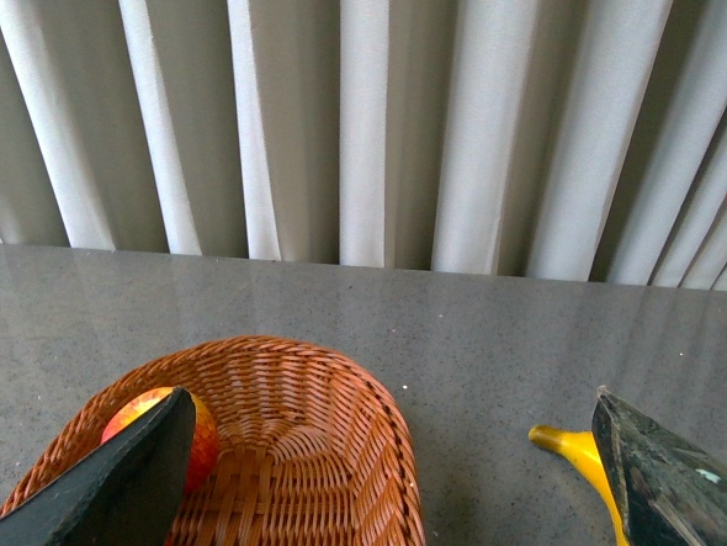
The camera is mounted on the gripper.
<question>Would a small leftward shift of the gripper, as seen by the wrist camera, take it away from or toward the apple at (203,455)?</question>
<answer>toward</answer>
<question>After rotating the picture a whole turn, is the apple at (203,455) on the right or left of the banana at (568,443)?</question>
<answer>left</answer>
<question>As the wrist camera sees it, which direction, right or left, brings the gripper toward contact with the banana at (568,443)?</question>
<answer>right</answer>
